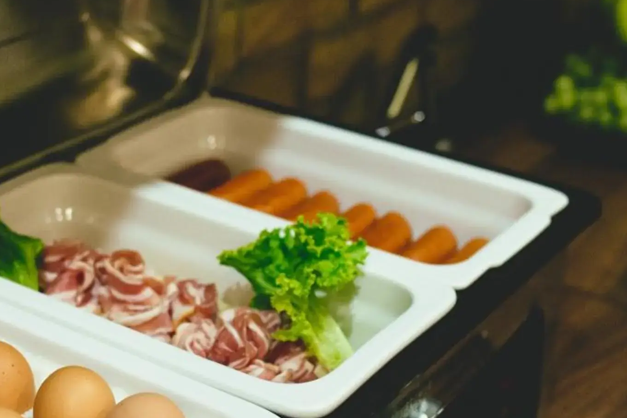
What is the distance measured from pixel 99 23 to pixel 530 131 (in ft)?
2.43

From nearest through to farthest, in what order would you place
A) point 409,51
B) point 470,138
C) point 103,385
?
point 103,385 < point 409,51 < point 470,138

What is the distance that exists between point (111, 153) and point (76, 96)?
0.27 ft

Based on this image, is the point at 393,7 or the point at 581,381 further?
the point at 393,7

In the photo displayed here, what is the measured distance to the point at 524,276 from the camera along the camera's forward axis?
37.5 inches

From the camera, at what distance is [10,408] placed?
79 cm

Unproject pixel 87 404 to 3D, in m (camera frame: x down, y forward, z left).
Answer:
(0.12, 0.77, 0.14)

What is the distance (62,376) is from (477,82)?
1.21 meters

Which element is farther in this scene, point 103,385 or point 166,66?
point 166,66

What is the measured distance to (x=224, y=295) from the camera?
1.01 metres

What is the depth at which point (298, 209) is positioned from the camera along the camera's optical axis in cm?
112

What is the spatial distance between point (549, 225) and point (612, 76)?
69cm

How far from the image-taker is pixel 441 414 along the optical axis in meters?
0.89

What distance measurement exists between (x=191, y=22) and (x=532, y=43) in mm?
897

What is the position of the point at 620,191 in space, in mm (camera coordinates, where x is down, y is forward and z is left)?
(-22, 1593, -379)

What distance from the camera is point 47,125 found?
3.75 feet

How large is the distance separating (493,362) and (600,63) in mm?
812

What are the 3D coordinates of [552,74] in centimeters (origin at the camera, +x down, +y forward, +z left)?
(-20, 188, -35)

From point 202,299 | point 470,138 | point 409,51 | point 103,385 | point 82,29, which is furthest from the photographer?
point 470,138

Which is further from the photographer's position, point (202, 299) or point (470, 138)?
point (470, 138)

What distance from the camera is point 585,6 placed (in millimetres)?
2155

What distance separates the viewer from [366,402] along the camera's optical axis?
800 millimetres

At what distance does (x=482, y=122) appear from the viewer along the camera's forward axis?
1762mm
